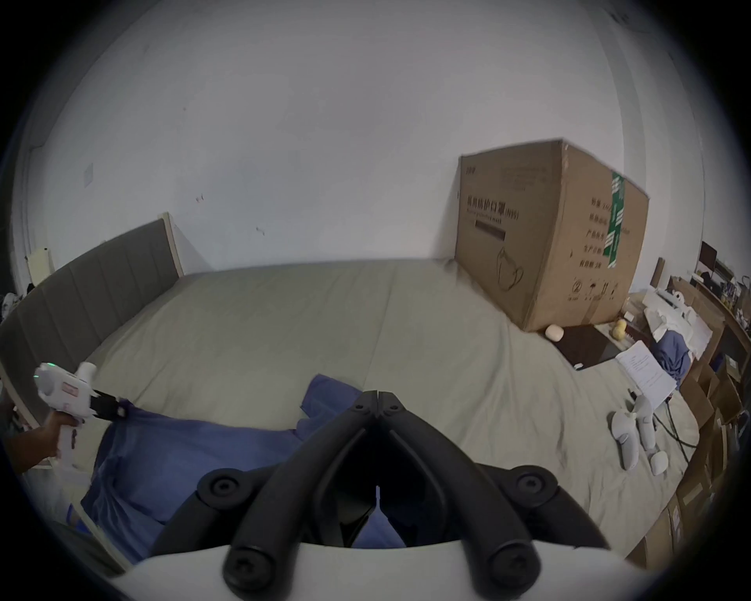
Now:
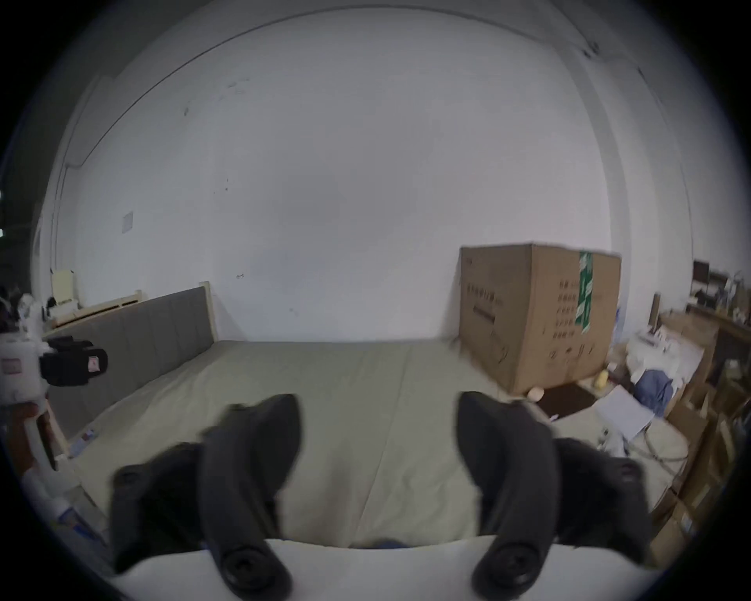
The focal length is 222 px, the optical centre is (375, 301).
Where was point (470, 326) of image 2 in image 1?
[470, 245]
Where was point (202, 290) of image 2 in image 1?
[161, 223]
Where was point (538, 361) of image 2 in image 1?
[559, 292]
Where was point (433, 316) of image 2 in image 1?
[425, 233]
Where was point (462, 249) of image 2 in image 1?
[462, 158]
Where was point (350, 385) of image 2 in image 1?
[320, 312]
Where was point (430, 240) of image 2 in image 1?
[424, 142]
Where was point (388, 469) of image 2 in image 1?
hidden
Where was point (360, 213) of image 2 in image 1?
[337, 111]
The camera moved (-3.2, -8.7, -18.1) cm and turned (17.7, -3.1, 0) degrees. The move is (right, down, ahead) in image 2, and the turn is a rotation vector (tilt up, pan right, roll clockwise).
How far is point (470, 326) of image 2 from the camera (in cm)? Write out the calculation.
In image 1: (470, 245)
Lens distortion: too large to triangulate
Depth ≈ 104.8 cm
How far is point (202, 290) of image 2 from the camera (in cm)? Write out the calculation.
In image 1: (161, 223)
Lens distortion: too large to triangulate
Depth ≈ 110.1 cm
